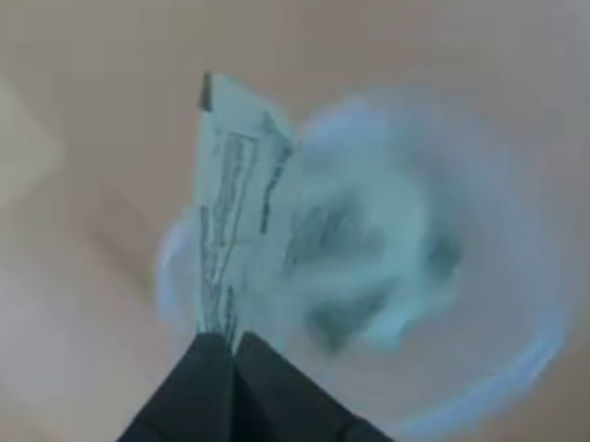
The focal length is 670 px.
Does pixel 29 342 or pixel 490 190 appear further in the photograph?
pixel 29 342

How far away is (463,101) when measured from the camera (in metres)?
0.200

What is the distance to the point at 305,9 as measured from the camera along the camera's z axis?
0.634 ft

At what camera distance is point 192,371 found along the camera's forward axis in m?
0.080

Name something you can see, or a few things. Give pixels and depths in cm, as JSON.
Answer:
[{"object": "bin", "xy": [480, 360], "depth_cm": 22.8}]

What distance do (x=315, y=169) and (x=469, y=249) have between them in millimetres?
55

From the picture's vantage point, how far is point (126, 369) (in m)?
0.241

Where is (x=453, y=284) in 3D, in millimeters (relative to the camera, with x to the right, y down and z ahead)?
(48, 20, 219)

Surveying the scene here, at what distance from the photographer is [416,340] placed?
227 millimetres

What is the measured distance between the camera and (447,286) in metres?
0.219

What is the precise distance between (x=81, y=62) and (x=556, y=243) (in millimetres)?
153

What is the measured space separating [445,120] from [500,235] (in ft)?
0.129

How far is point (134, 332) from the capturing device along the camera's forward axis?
0.771 ft

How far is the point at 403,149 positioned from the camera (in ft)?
0.674

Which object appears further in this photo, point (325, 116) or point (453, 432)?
point (453, 432)

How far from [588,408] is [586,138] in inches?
3.48

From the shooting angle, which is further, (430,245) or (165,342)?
(165,342)

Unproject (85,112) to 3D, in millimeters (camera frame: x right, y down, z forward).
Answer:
(-67, -35, 208)
